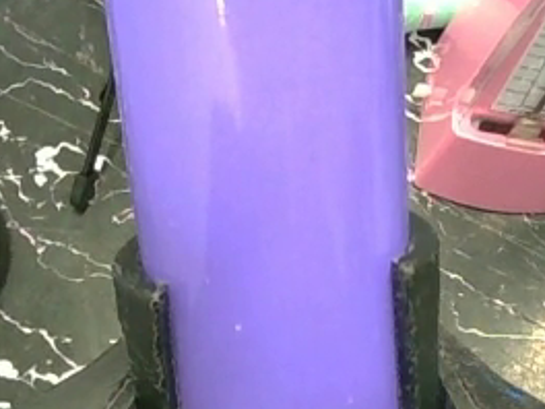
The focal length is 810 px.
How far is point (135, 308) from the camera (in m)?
0.10
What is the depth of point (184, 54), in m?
0.09
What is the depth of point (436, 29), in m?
0.52
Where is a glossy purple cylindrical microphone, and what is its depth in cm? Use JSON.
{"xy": [263, 36], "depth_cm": 8.6}
